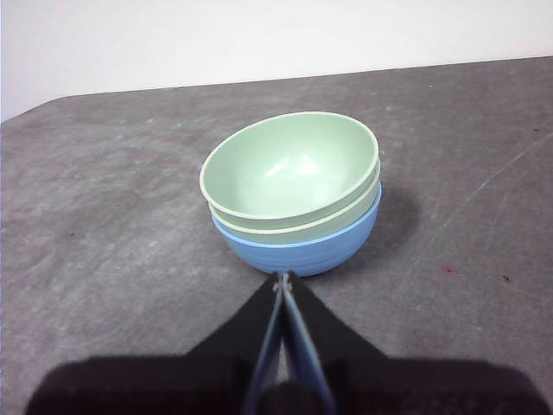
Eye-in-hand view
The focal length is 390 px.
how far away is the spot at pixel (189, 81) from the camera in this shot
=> 844 mm.
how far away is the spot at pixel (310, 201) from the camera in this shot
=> 363 mm.
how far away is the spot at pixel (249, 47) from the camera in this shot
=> 760 mm.
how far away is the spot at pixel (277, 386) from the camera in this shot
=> 82 mm.
